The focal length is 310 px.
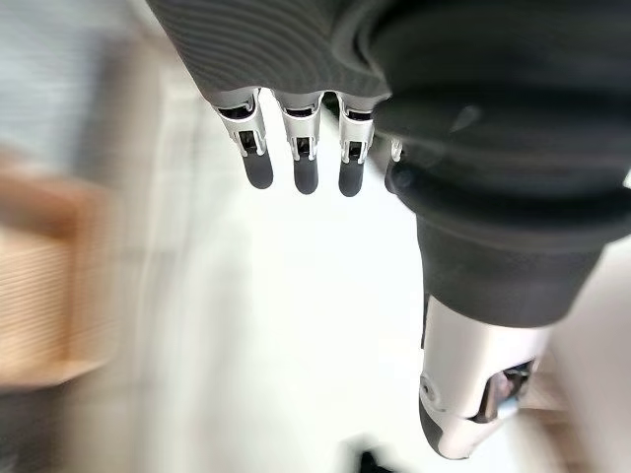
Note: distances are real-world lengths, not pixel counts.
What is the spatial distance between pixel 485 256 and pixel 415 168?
0.024 meters

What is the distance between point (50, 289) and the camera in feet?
1.558

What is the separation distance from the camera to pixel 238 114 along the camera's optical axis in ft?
0.415

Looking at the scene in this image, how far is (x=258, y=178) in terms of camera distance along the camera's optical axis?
167 millimetres

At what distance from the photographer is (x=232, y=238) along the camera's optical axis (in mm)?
570

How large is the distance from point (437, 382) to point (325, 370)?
0.440m

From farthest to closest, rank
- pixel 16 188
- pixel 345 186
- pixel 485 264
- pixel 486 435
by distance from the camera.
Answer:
pixel 16 188, pixel 345 186, pixel 486 435, pixel 485 264

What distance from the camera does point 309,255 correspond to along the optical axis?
1.965 feet

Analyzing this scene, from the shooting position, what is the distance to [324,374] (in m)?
0.496

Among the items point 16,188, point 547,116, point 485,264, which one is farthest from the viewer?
point 16,188

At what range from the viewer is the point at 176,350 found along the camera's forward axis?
446 mm

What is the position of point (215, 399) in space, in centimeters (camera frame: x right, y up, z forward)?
(-14.5, -19.8, 42.2)

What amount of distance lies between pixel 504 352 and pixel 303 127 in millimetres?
128

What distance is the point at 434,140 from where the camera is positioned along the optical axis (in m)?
0.057

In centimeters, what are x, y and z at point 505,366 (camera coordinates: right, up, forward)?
(4.5, -2.8, 7.7)

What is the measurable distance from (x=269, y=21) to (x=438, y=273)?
6.8 cm

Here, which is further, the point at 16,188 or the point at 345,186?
the point at 16,188

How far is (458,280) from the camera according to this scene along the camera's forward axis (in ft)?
0.238

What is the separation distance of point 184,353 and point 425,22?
483 mm

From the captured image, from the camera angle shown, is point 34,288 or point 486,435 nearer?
point 486,435

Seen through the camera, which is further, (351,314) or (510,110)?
(351,314)

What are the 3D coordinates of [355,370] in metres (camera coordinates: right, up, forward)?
(0.057, -0.197, 0.524)

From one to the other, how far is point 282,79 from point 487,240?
0.213 feet
